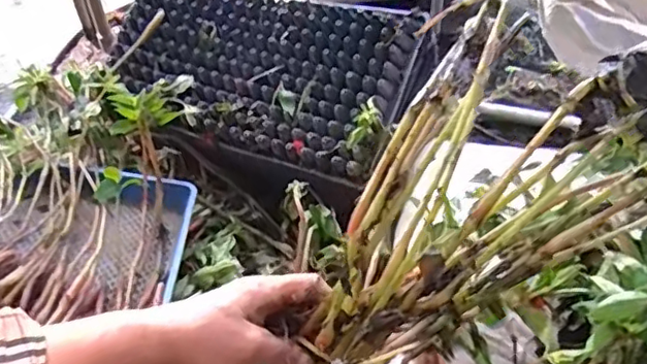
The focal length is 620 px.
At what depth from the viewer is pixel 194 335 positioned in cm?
39.1

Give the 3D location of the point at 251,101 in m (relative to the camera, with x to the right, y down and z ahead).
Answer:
(-0.115, -0.127, 0.974)

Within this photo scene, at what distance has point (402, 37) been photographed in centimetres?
92.0

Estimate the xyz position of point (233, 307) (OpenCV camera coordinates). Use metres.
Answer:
(-0.060, 0.084, 0.405)

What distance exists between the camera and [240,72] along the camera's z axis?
3.282 feet

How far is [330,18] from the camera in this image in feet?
3.185

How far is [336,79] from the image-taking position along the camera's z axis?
926 millimetres

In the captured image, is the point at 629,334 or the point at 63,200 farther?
the point at 63,200

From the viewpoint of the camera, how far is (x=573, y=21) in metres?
0.698

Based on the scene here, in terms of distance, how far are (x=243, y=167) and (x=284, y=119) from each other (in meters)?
0.163

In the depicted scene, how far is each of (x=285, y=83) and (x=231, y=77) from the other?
0.097m

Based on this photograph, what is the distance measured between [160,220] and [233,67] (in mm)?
277

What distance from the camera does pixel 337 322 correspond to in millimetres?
391

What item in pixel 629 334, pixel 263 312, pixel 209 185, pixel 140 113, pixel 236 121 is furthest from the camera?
pixel 209 185

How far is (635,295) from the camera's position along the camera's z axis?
1.753 feet

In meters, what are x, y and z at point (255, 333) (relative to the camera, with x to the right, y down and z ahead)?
(-0.045, 0.100, 0.403)

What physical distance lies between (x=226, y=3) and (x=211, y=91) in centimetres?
16.9

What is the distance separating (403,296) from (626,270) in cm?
31.2

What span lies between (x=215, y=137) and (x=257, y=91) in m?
0.104

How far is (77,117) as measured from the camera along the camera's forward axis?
983mm

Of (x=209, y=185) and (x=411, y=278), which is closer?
(x=411, y=278)

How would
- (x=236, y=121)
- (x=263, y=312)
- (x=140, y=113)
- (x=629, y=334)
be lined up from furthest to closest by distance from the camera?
(x=236, y=121) → (x=140, y=113) → (x=629, y=334) → (x=263, y=312)

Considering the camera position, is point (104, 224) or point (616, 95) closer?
point (616, 95)
